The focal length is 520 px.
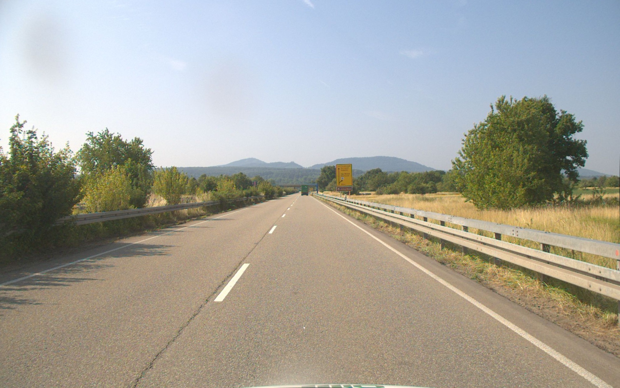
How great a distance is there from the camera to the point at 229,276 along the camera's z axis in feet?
30.9

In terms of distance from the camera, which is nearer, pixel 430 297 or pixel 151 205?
pixel 430 297

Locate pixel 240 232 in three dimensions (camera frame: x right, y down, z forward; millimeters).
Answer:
(-2689, 1427, 18673)

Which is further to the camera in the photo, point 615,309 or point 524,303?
point 524,303

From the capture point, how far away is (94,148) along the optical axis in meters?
77.8

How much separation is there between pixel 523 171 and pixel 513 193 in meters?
8.22

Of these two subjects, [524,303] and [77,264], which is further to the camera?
[77,264]

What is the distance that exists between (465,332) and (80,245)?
12755 mm

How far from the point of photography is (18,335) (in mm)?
5530

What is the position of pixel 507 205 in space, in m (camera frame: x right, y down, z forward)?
(13.42, 0.96, 36.46)

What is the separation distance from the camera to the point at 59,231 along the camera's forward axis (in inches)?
540

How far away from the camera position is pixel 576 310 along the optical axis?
703 centimetres

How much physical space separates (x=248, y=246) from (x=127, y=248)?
10.5 ft

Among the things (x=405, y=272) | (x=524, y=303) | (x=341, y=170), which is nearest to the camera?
(x=524, y=303)

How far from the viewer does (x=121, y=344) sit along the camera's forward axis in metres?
5.24

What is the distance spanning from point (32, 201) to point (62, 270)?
10.6ft

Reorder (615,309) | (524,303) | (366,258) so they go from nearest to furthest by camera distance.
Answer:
(615,309) → (524,303) → (366,258)

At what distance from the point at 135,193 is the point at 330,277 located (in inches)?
574

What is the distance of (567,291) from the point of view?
24.1 ft

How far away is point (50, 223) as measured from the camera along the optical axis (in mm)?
13020

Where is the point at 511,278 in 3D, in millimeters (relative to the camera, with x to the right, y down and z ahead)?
(3460, 1465, 9161)

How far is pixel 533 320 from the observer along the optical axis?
20.5 ft

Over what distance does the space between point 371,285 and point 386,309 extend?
1.62m
